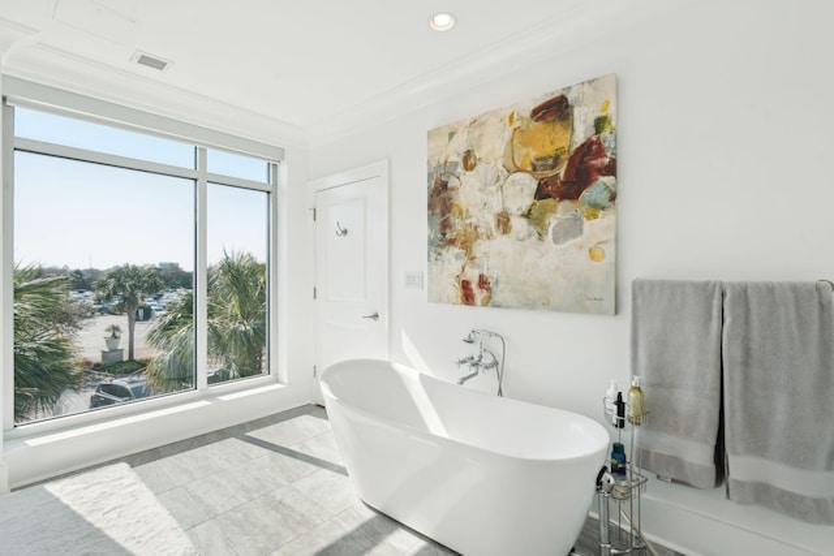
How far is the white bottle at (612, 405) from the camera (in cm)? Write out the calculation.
Opposite edges: (613, 381), (616, 428)
Physical size ≈ 21.1 cm
Size in pixels = sqrt((616 - 613)^2 + (428 - 381)^2) = 47 px
Focal length ≈ 400 px
Depth = focal length * physical size / size in pixels = 400 * 21.1 / 47 = 179.6 cm
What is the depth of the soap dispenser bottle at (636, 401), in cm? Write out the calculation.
Opposite edges: (635, 375), (635, 426)
Physical size ≈ 21.6 cm
Size in pixels = 426 - 375 = 51 px
Depth = focal length * physical size / size in pixels = 400 * 21.6 / 51 = 169.4 cm
